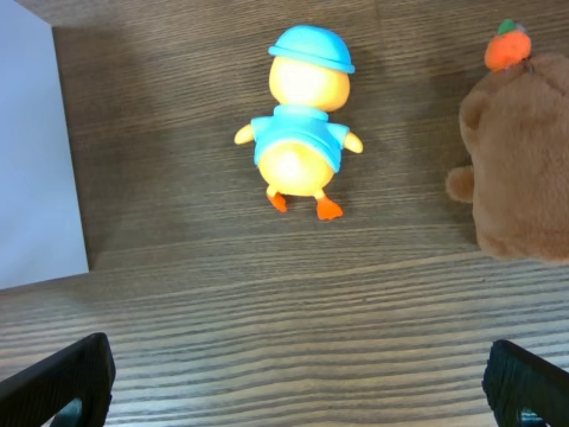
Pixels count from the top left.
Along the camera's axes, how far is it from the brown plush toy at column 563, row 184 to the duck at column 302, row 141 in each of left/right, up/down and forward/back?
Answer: left by 11.8 centimeters, up by 2.7 centimeters, forward by 4.6 centimeters
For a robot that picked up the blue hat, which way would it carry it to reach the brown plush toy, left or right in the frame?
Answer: right
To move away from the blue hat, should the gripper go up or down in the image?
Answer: down
